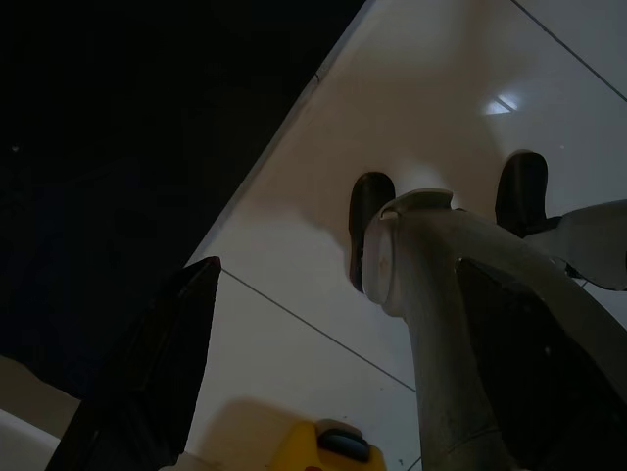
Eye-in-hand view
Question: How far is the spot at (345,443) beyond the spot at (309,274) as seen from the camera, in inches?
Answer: 4 inches.

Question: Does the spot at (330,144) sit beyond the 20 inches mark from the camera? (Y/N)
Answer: Y.

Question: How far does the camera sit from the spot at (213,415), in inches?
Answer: 29 inches.

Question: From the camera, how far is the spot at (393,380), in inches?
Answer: 29 inches.

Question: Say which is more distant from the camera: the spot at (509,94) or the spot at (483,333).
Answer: The spot at (509,94).

